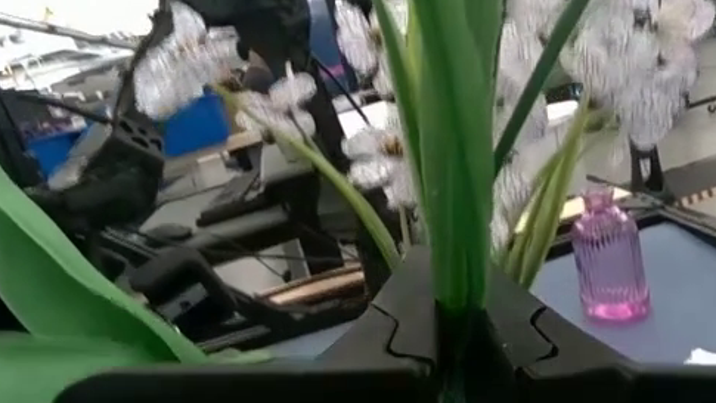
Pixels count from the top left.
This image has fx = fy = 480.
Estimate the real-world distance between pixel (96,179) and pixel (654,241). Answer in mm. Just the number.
585
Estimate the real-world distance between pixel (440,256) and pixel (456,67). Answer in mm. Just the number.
32
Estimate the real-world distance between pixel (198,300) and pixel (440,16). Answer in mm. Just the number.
274
